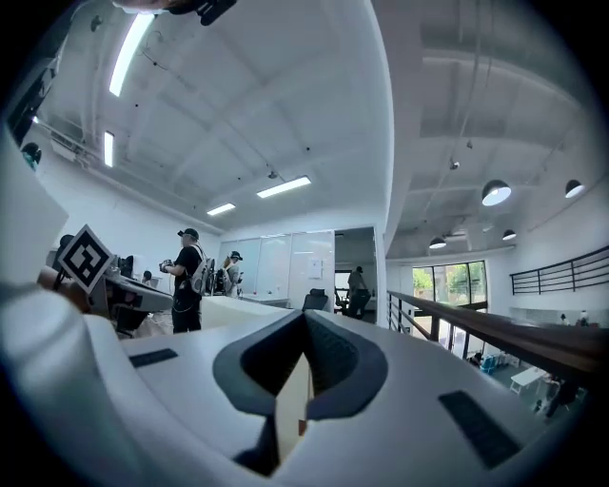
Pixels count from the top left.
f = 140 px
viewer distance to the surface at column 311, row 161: 2.81 m.
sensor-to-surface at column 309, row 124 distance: 2.16 m.
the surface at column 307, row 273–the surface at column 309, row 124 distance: 3.06 m.
